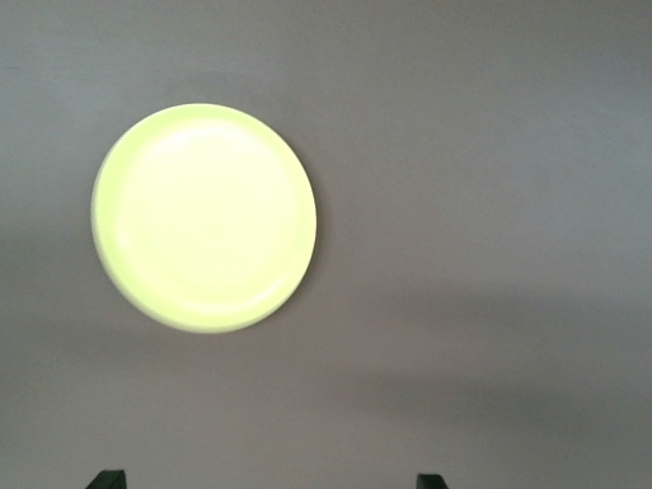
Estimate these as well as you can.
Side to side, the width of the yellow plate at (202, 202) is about 18.9 cm.
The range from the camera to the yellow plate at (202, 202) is 41.6 cm.
